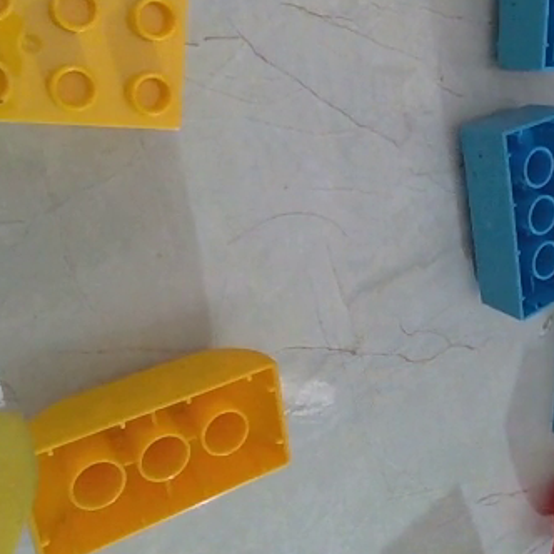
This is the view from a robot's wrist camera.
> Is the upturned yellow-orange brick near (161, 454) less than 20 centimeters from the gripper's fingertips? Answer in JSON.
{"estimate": true}
